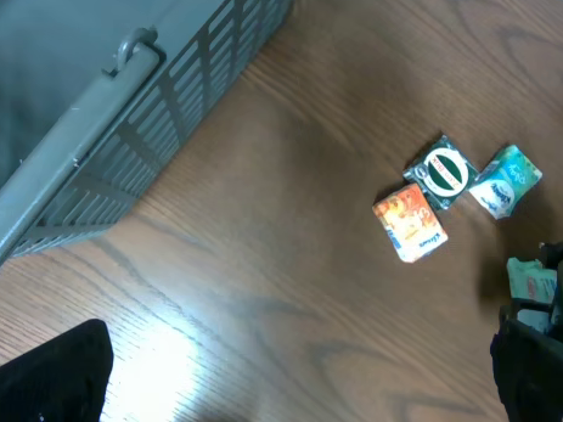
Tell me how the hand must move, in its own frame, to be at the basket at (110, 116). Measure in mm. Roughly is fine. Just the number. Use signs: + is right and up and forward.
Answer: (-86, 29, 108)
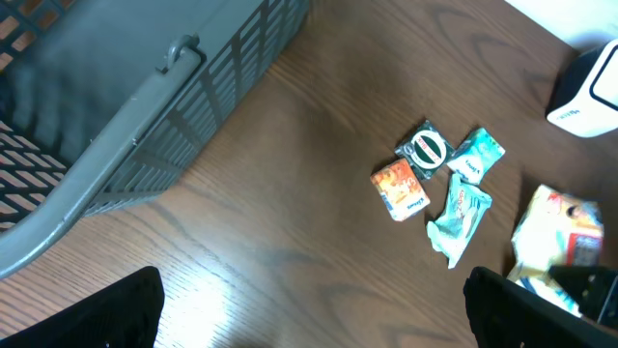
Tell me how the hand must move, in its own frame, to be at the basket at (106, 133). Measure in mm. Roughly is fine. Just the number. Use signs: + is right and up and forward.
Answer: (-96, 25, 70)
